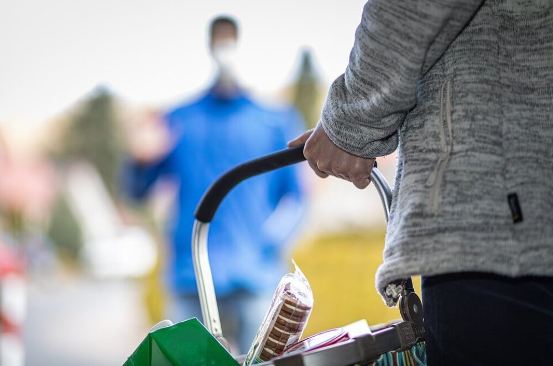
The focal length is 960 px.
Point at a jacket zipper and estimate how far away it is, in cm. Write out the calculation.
Location: (444, 146)
Edge pixels: (433, 212), (449, 80)
Apparent size = √((449 − 433)² + (212 − 80)²) = 133 px
Actual size ≈ 17.9 cm
Distance = focal length × actual size ÷ apparent size = 960 × 17.9 ÷ 133 = 129.2 cm
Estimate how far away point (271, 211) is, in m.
2.79
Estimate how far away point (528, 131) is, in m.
1.29
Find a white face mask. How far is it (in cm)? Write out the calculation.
Location: (225, 57)
Edge pixels: (223, 40), (228, 76)
Apparent size = √((228 − 223)² + (76 − 40)²) = 36 px
Actual size ≈ 11.1 cm
Distance = focal length × actual size ÷ apparent size = 960 × 11.1 ÷ 36 = 296.0 cm
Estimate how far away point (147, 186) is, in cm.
278.5
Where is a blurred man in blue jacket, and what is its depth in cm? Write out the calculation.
Location: (244, 210)
Edge pixels: (213, 19), (241, 351)
Apparent size = √((241 − 213)² + (351 − 19)²) = 333 px
Actual size ≈ 95.1 cm
Distance = focal length × actual size ÷ apparent size = 960 × 95.1 ÷ 333 = 274.2 cm
